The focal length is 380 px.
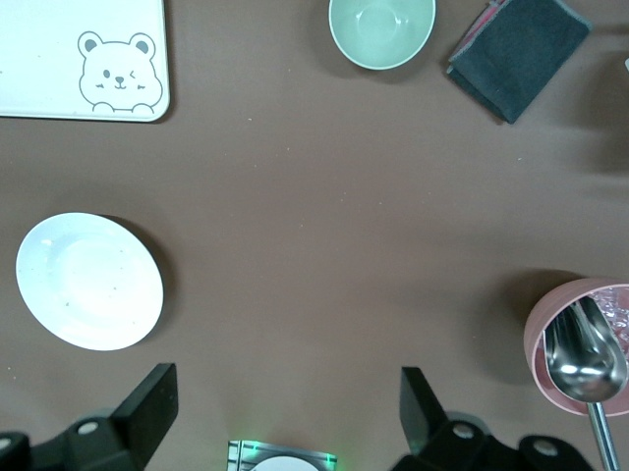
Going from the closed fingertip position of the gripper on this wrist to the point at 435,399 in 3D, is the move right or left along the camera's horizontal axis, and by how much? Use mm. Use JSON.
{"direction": "right", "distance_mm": 50}

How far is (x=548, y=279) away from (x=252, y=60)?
20.52 inches

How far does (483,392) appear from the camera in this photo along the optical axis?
2.021ft

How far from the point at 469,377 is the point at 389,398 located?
0.133 metres

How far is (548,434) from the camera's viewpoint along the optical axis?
63.0cm

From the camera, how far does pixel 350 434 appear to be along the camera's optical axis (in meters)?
0.655

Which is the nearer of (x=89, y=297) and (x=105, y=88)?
(x=105, y=88)

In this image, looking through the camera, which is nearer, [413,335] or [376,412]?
[413,335]

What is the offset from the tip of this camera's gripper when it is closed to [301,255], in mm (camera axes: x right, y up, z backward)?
(-13, 32, -404)

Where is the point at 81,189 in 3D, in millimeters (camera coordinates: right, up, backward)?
(-350, 70, -559)

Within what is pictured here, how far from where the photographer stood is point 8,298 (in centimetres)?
61.9

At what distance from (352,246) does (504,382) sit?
0.337 metres

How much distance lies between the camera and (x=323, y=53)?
1.601 ft

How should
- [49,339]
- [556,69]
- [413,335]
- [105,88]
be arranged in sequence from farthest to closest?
[49,339] > [413,335] > [105,88] > [556,69]

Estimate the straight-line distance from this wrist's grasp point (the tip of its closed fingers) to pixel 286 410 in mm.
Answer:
541

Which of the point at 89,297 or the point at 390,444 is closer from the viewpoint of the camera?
the point at 89,297

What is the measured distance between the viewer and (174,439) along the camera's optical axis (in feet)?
2.230

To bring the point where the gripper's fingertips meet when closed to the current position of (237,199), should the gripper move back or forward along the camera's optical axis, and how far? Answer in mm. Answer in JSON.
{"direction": "forward", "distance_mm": 385}

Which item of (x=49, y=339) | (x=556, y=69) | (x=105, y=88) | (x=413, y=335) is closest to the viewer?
(x=556, y=69)

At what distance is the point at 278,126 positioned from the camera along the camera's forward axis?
51.7 centimetres

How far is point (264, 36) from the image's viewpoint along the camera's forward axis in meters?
0.486

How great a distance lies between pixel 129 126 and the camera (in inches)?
20.77

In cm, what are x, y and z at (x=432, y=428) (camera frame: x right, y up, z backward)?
(3.5, -5.8, -11.4)

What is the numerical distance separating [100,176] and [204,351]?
316 mm

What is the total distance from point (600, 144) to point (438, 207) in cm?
22.3

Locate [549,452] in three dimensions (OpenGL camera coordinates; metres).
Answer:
(0.058, -0.054, -0.094)

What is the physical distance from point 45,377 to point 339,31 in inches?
28.86
